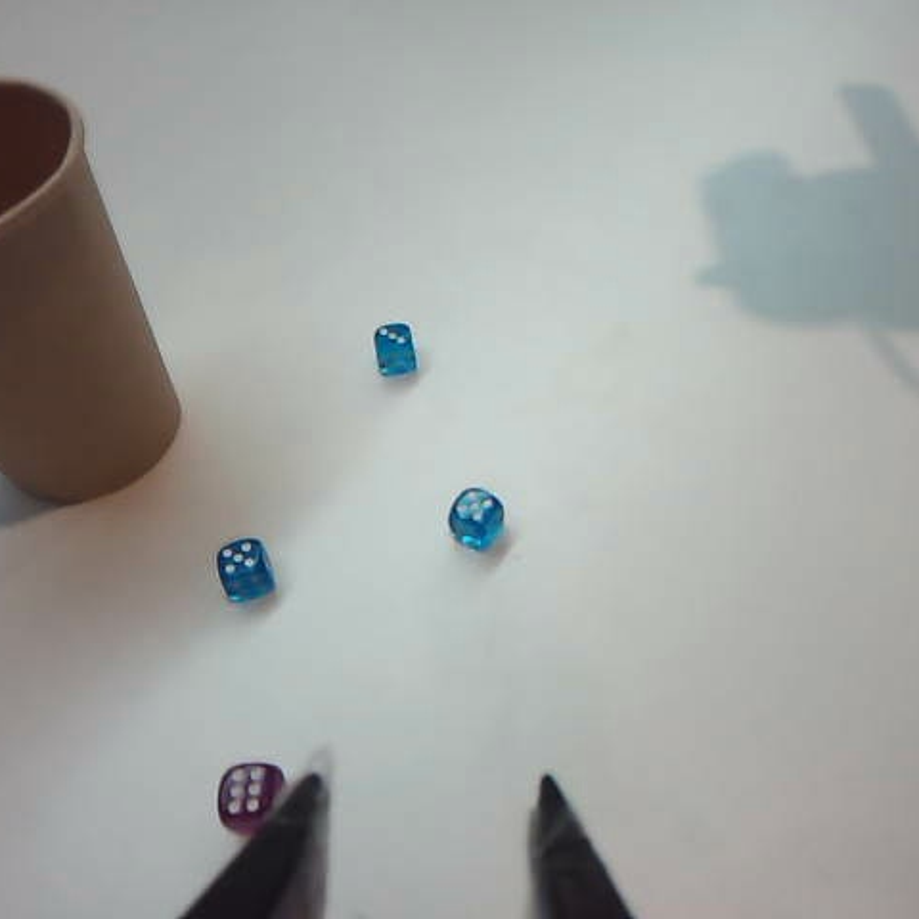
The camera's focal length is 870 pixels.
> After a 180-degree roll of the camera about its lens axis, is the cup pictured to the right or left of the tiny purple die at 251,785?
Right.
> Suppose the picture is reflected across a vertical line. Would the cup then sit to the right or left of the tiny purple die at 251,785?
Right.
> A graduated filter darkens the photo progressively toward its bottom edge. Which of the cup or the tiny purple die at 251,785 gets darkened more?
The tiny purple die.
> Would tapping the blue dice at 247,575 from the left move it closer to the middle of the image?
Yes.
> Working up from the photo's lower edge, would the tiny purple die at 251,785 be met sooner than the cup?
Yes.
